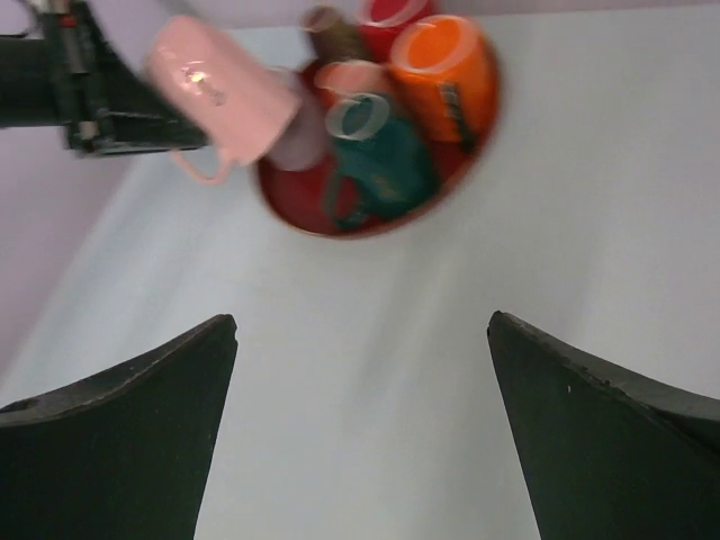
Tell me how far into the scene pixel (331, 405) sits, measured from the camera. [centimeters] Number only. 39.9
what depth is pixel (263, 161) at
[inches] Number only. 21.8
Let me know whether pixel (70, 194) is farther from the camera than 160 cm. no
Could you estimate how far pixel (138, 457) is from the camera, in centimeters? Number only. 8.7
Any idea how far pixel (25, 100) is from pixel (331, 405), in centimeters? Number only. 32.3
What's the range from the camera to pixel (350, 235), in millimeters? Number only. 442
